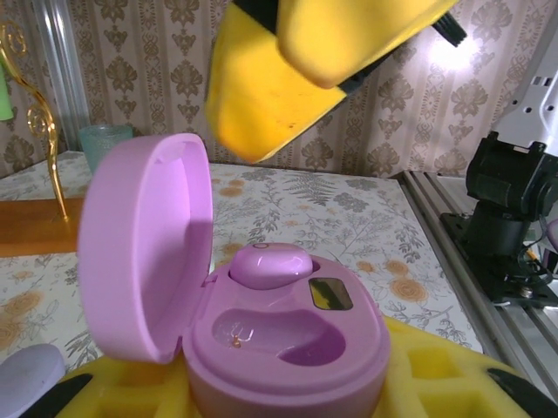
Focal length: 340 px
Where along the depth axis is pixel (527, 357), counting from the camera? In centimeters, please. Approx. 30.2 centimeters.
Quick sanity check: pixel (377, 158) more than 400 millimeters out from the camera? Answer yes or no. Yes.
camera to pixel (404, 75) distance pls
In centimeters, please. Approx. 64.7 centimeters.
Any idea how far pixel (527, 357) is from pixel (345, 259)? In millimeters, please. Approx. 198 millimeters.
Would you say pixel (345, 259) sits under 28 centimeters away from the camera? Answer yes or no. No.
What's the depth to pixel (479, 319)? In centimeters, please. Approx. 34.3 centimeters.
